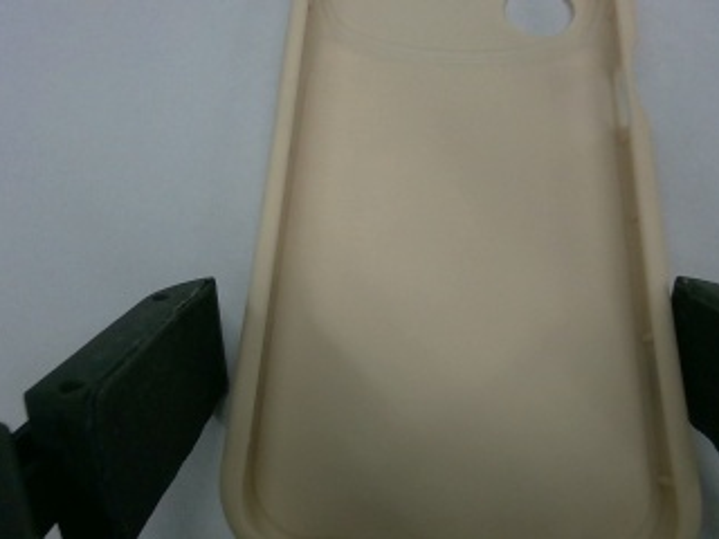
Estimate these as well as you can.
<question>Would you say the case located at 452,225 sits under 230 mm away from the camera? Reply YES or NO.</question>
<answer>YES</answer>
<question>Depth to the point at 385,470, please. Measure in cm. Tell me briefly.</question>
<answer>From the viewpoint of this photo, the point at 385,470 is 8.2 cm away.</answer>
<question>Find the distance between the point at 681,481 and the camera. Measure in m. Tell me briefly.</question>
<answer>The depth of the point at 681,481 is 0.074 m.</answer>
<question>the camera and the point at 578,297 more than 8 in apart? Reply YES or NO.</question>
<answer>NO</answer>
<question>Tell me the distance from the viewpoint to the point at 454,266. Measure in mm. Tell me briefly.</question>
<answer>From where the picture was taken, the point at 454,266 is about 91 mm away.</answer>
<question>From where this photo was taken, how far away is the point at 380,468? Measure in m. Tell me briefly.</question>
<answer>The point at 380,468 is at a depth of 0.082 m.</answer>
